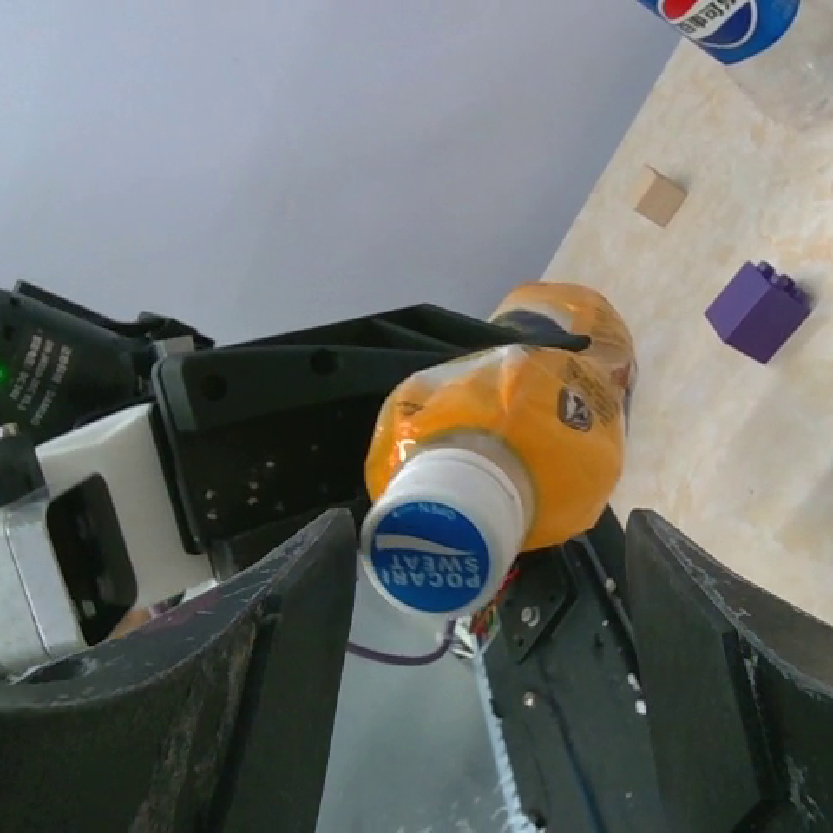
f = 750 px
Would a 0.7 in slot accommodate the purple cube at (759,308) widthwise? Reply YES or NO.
NO
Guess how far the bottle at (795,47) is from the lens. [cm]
41.1 cm
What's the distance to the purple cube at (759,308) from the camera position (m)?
0.391 m
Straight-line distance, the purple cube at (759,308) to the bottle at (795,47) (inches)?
6.0 in
